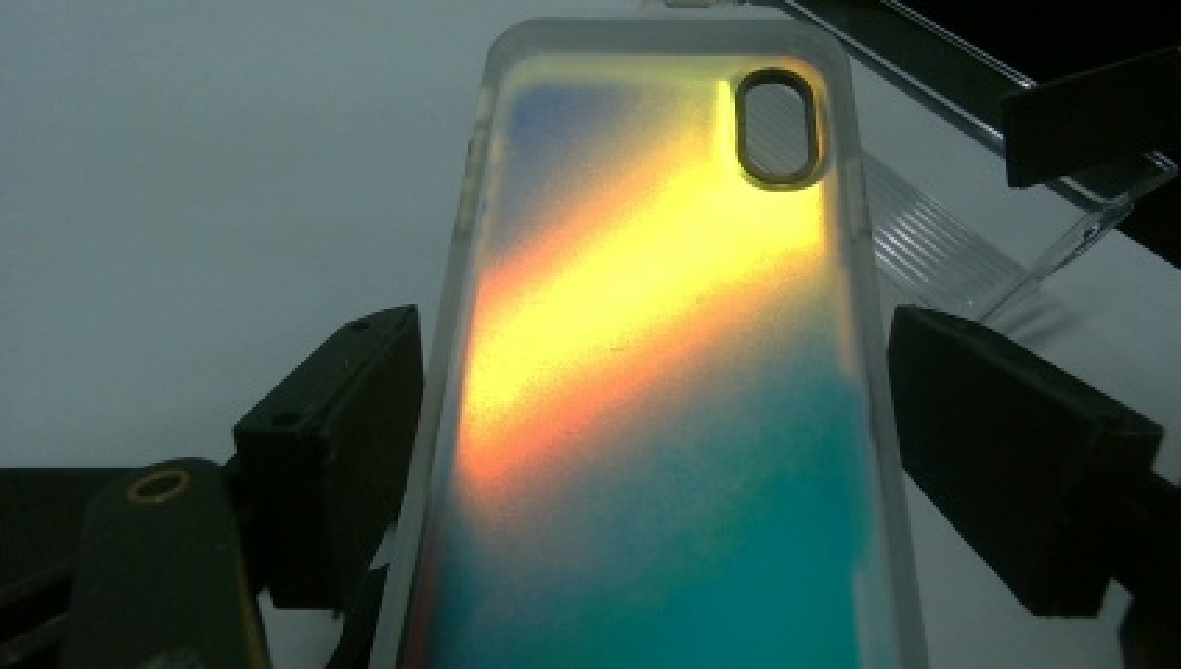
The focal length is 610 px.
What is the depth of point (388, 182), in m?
0.231
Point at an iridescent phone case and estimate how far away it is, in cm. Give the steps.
Location: (658, 525)
Edge pixels: (435, 341), (877, 344)
Apparent size = sqrt((877 - 435)^2 + (344 - 341)^2) = 442 px
Physical size ≈ 6.4 cm
Depth = focal length * physical size / apparent size = 610 * 6.4 / 442 = 8.8 cm
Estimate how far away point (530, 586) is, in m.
0.080
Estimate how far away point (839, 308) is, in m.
0.087
